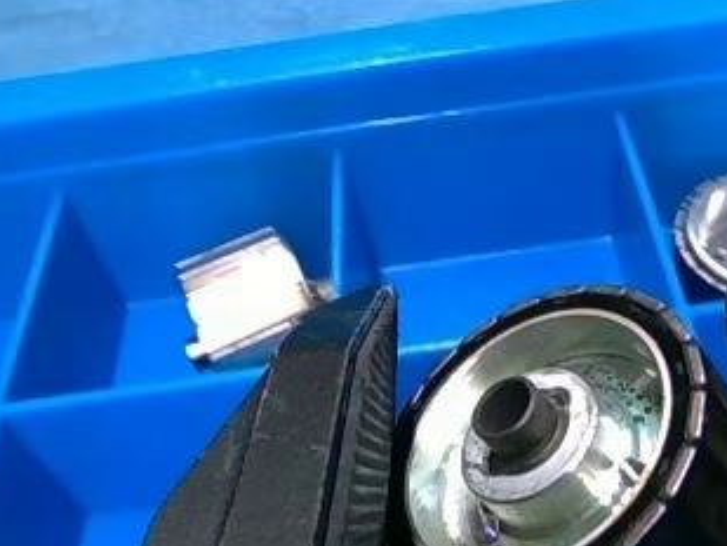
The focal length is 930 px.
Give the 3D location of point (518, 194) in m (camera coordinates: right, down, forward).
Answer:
(0.030, -0.015, 0.174)

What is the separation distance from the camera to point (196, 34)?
0.292 meters

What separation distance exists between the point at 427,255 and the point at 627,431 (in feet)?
0.354

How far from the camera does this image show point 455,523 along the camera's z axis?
0.269ft

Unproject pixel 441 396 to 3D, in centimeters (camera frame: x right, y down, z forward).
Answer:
(0.8, 1.2, 9.2)

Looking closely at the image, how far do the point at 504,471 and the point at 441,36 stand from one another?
9.7 cm

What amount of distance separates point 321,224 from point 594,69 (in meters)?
0.059

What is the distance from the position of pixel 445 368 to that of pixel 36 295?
0.094 m

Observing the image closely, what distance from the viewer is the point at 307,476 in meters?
0.069

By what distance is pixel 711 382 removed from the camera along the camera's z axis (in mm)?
77

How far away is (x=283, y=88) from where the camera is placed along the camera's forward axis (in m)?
0.159

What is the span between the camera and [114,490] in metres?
0.161

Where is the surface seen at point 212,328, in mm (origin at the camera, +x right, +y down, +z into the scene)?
(-24, 9, 156)

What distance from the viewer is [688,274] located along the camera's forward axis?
0.157 metres

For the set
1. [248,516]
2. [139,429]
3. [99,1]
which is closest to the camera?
[248,516]

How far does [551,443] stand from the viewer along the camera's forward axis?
7.8 centimetres

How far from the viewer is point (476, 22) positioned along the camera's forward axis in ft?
0.520

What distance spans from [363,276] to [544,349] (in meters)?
0.083

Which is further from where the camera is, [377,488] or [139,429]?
[139,429]

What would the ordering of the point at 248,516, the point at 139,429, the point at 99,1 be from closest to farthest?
1. the point at 248,516
2. the point at 139,429
3. the point at 99,1

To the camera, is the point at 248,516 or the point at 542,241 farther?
the point at 542,241

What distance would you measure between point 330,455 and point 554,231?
0.387ft

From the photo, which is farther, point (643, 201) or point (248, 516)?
point (643, 201)
